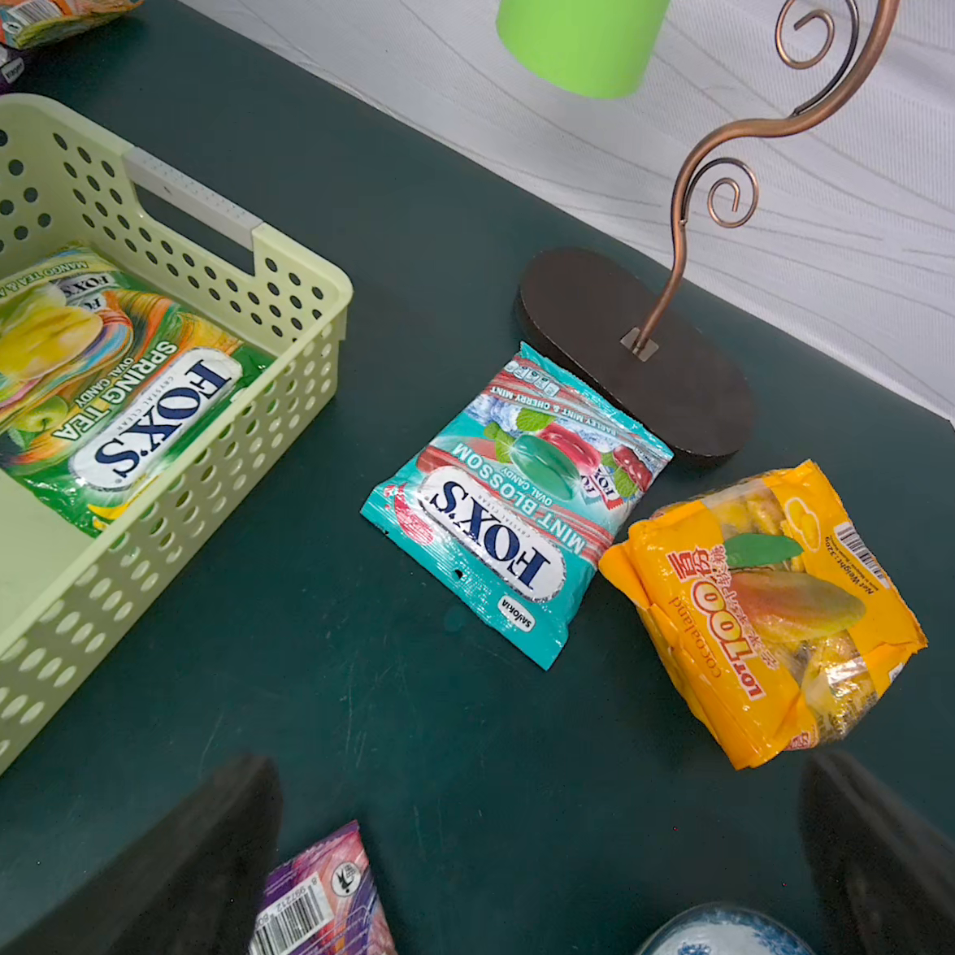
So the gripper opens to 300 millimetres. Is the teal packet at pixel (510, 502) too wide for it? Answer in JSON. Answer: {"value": false}
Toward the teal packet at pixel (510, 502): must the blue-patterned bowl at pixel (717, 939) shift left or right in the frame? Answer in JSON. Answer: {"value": "left"}
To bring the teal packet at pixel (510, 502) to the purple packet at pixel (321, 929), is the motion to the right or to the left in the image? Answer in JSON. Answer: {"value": "left"}
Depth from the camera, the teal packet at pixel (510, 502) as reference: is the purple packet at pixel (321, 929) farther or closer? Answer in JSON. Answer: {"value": "closer"}
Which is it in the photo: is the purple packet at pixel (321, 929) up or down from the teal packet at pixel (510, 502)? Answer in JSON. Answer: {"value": "down"}
